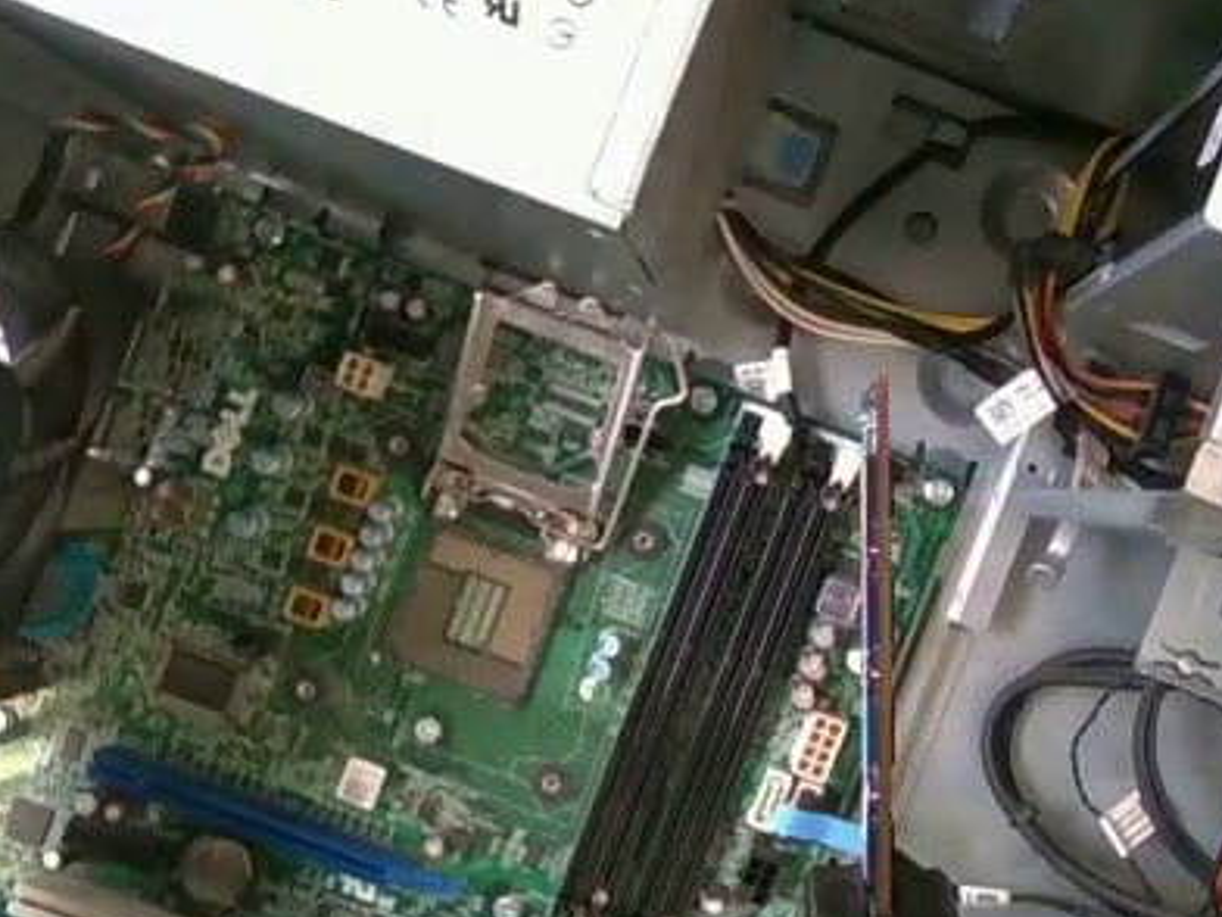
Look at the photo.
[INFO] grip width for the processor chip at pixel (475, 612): 40 millimeters
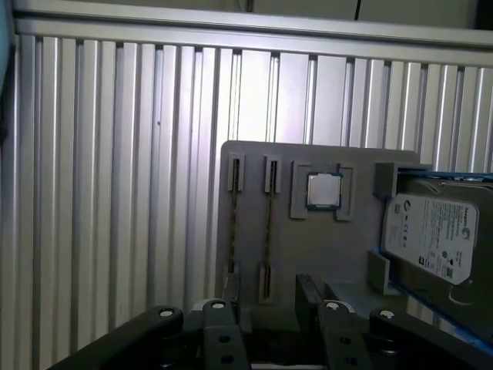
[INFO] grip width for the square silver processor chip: 33 millimeters
